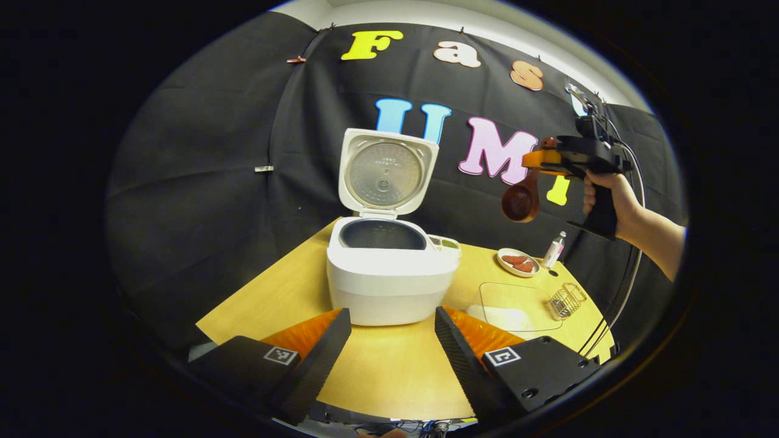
Suppose a depth-based mist overlay is applied to the picture. Which of the white rice cooker or the lid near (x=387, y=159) would be hidden less by the mist?
A) the lid
B) the white rice cooker
B
If someone said the lid is farther from the camera than the white rice cooker, would they be wrong or right?
A) right
B) wrong
A
